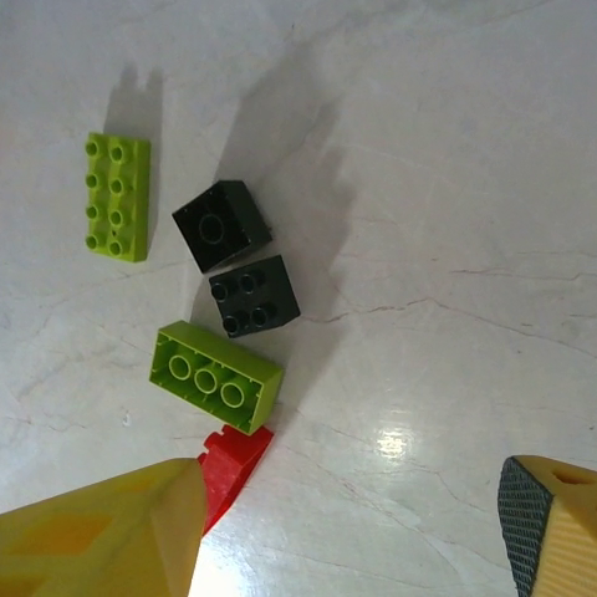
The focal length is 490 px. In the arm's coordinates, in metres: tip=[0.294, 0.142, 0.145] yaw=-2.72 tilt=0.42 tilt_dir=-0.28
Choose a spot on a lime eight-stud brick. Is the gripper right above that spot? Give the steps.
Lime eight-stud brick: at (117, 197)
Going straight down, the gripper lands at: (447, 322)
Offset right in the picture: about -0.168 m
Offset up in the picture: about 0.059 m
Picture right, in the arm's axes = (cos(yaw), sin(yaw)) = (cos(-2.72), sin(-2.72)) = (-0.912, -0.409)
Picture up, in the arm's axes = (-sin(yaw), cos(yaw)) = (0.409, -0.912)
Move = offset right * picture right + offset up * picture up = -0.168 * (-0.912, -0.409) + 0.059 * (0.409, -0.912) = (0.177, 0.015) m
Goal = tip + move = (0.294, 0.142) + (0.177, 0.015) = (0.471, 0.157) m
Length of the move = sqrt(0.177^2 + 0.015^2) = 0.178 m
Lined up (within 0.02 m)? 0.178 >= 0.02, so no
